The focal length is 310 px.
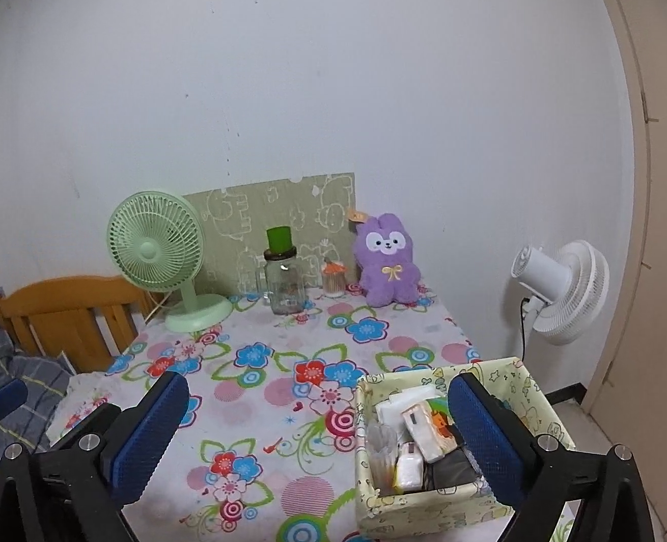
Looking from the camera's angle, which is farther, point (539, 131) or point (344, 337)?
point (539, 131)

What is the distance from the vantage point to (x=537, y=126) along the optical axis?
699 mm

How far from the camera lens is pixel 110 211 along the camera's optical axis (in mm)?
714

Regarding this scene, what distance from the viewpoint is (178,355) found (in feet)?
1.83

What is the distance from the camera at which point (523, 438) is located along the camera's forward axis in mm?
67

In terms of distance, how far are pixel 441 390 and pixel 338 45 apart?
2.473ft

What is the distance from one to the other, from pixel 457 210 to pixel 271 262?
1.633 ft

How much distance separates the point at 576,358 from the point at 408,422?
1.25 m

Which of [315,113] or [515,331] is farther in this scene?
[515,331]

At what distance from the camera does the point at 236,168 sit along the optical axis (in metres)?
0.71

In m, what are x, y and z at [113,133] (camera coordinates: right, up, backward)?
(-0.593, 0.387, -0.641)

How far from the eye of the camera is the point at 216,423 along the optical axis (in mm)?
388

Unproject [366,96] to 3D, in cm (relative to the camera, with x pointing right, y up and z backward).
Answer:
(8.3, 42.1, -67.3)

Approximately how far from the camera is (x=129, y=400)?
42.3cm

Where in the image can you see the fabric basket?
[539,385]

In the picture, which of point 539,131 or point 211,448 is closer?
point 211,448

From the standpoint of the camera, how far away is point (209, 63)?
0.61 m

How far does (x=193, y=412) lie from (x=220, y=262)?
0.46 m
